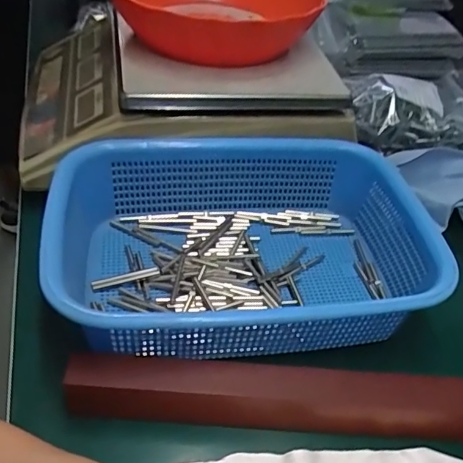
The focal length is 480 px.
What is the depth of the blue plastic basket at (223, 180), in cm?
38.8
